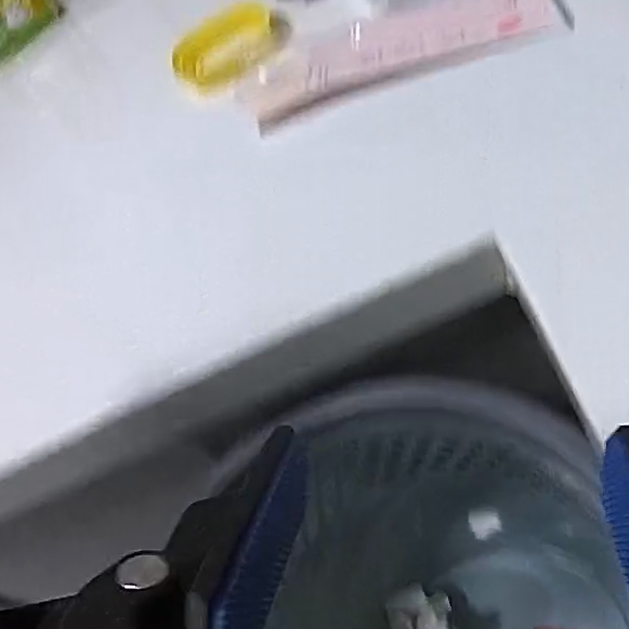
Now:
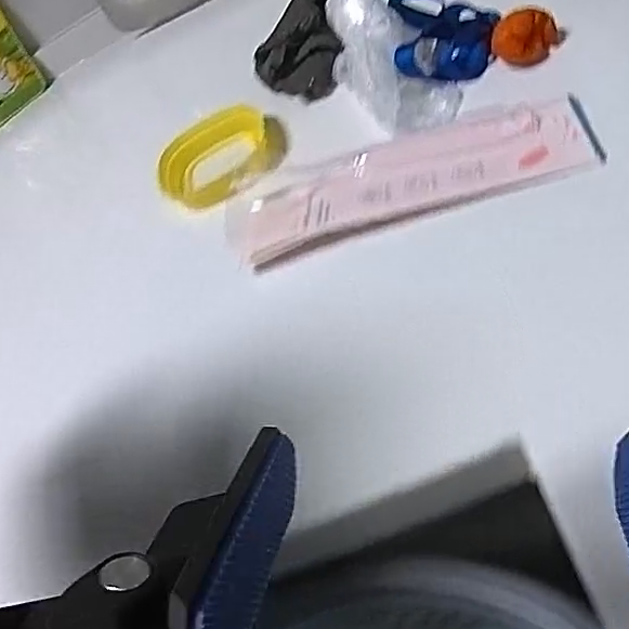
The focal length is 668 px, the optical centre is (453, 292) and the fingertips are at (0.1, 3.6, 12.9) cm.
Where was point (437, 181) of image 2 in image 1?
[423, 44]
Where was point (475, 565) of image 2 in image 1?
[462, 382]
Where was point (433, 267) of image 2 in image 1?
[420, 111]
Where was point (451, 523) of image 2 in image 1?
[437, 336]
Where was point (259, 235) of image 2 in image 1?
[265, 97]
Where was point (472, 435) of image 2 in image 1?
[451, 238]
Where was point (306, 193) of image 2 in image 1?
[307, 60]
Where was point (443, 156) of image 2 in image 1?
[429, 25]
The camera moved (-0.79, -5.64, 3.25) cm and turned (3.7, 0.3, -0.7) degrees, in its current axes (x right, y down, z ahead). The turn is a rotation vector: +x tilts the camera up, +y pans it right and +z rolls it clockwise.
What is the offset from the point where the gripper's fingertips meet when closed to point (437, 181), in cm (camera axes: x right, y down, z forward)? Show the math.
In image 1: (423, 44)
Lens distortion: too large to triangulate
Depth by eye ≈ 31.5 cm
Right of the camera = (x - centre x) * depth / focal length = (437 - 453) * 31.5 / 668 = -0.8 cm
Down from the camera = (y - centre y) * depth / focal length = (181 - 292) * 31.5 / 668 = -5.2 cm
From the fingertips = (right, down, depth) - fingertips = (-0.8, -5.2, 31.5) - (0.1, 3.6, 12.9) = (-0.9, -8.8, 18.6) cm
If I closed now, would that point be between the fingertips? no
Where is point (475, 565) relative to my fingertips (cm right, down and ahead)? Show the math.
In image 1: (462, 382)
Lens distortion: too large to triangulate
Depth by eye ≈ 27.1 cm
Right of the camera ≈ 1.0 cm
Down from the camera ≈ 11.8 cm
From the fingertips = (right, down, depth) - fingertips = (1.0, 11.8, 27.1) - (0.1, 3.6, 12.9) = (0.9, 8.2, 14.2) cm
If I closed now, would that point be between the fingertips? no
